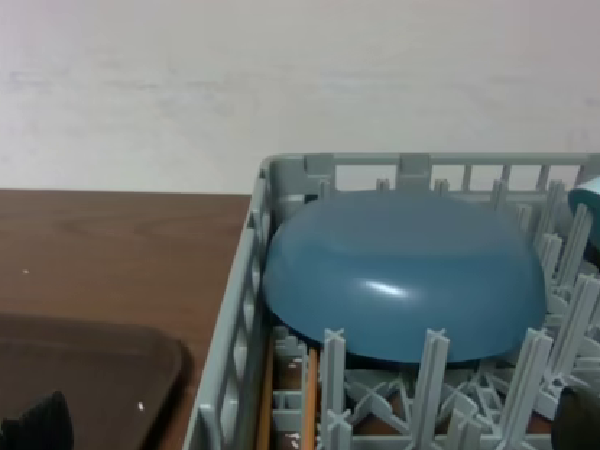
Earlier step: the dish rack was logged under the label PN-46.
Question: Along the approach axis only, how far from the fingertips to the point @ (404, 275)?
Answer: 16.3 centimetres

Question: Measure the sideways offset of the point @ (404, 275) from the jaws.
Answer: Right by 4.9 centimetres

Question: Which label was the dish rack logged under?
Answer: The dish rack was logged under the label PN-46.

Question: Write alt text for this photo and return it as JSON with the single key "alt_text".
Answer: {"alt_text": "An upside-down blue bowl in a grey plastic dish rack on a brown wooden surface, with part of a dark brown tray to the left."}

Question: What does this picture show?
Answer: It shows a blue bowl turned upside down in a grey plastic dish rack on a brown wooden surface, with a dark brown tray at the left and a pale wall behind.

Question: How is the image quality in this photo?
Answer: Slightly soft and grainy

